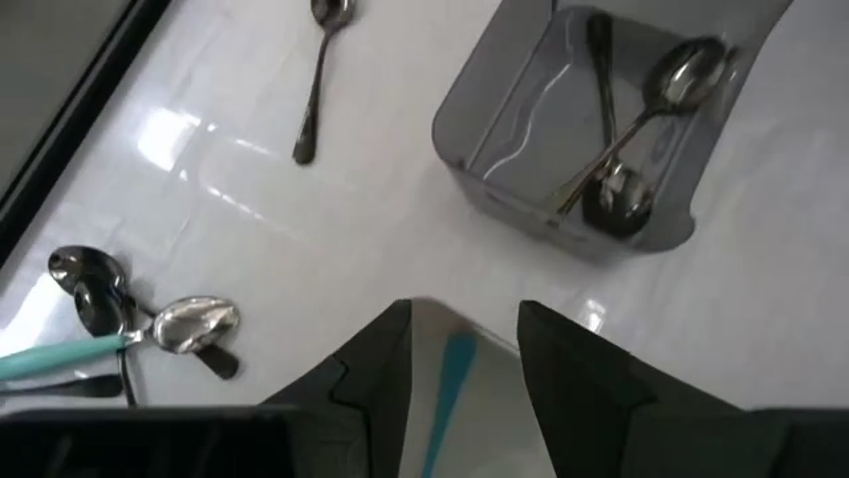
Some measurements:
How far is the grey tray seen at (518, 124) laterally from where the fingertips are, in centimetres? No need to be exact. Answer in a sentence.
Seen from the wrist camera, the grey tray seen at (518, 124) is offset from the fingertips by 5 centimetres to the right.

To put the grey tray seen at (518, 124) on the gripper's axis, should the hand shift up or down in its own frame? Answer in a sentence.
In the end effector's frame, the vertical direction toward the grey tray seen at (518, 124) is up.

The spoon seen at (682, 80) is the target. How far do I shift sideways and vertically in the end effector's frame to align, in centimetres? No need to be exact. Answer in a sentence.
To line the gripper up with the spoon seen at (682, 80) in its own frame, it should move 16 centimetres to the right and 6 centimetres up.

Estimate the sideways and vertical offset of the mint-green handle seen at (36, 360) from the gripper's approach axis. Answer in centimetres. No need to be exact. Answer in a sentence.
The alignment correction needed for the mint-green handle seen at (36, 360) in gripper coordinates is 30 centimetres to the left and 14 centimetres down.

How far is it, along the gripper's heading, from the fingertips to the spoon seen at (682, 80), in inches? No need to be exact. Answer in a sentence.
The axial distance from the jaws to the spoon seen at (682, 80) is 8 inches.

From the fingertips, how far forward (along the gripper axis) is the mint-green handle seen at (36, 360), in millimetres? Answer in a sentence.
Moving straight along its axis, the tool tip reaches the level of the mint-green handle seen at (36, 360) after 172 millimetres.

